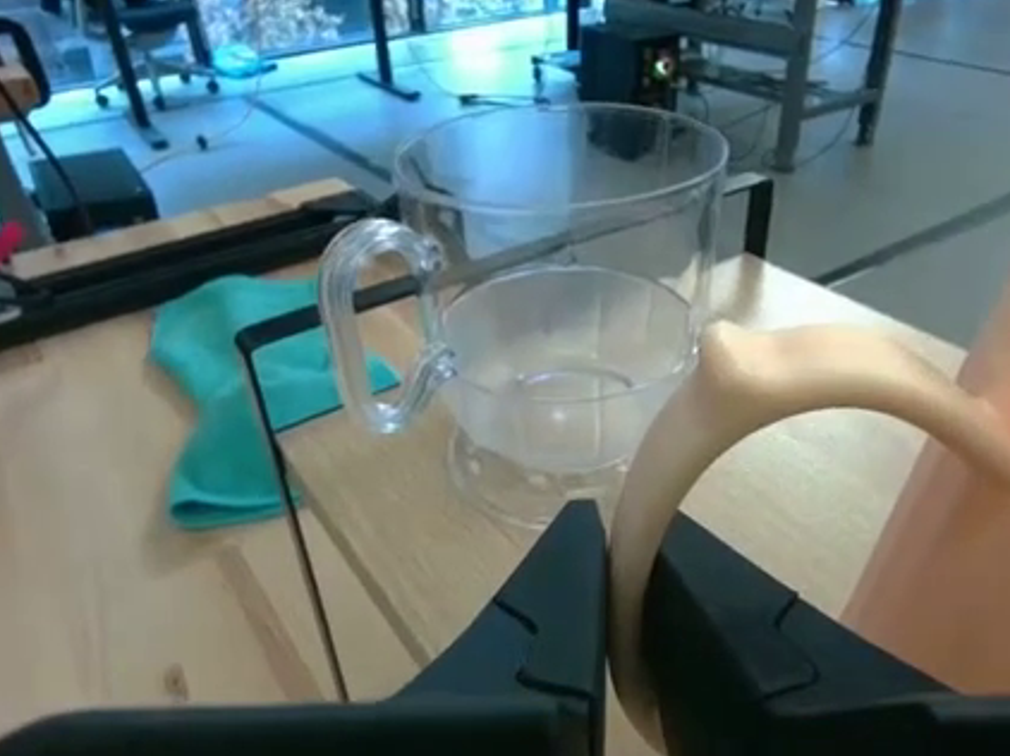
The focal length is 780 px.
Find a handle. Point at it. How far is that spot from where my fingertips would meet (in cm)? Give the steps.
Where the fingertips would meet: pixel (639, 539), depth: about 10.9 cm
Handle: pixel (372, 238), depth: about 15.0 cm
Forward = object depth - fingertip depth = 15.0 - 10.9 = 4.1 cm
Right of the fingertips: about -4.7 cm
Down from the fingertips: about -5.1 cm
Straight-line distance = sqrt(forward^2 + right^2 + down^2) = sqrt(4.1^2 + (-4.7)^2 + (-5.1)^2) = 8.1 cm
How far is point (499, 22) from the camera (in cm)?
494.4
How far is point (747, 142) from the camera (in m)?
3.469
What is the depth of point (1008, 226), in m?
2.749
